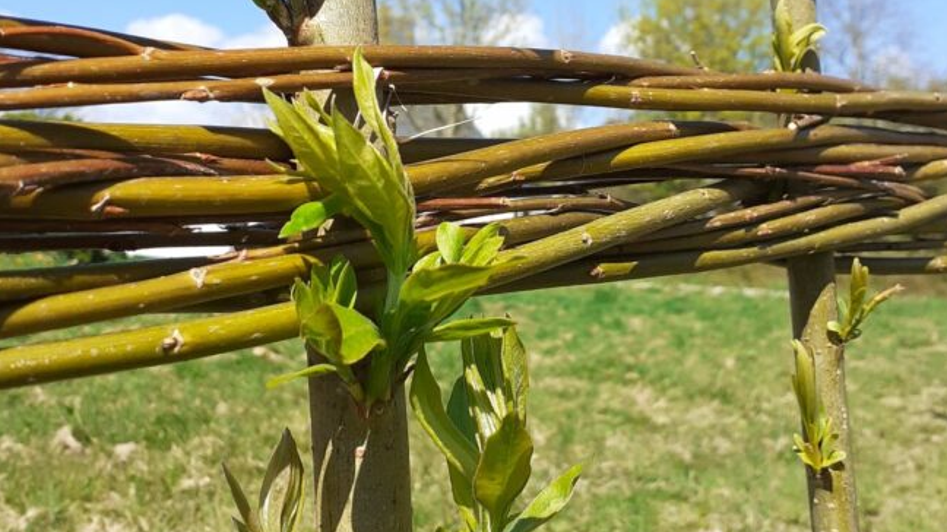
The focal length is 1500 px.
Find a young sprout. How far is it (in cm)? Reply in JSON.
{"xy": [390, 231], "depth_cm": 53.8}
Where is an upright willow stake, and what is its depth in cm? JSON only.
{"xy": [345, 19], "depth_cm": 60.8}
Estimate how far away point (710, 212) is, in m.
0.741
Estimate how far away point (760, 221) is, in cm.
77.0
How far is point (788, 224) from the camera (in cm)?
77.8
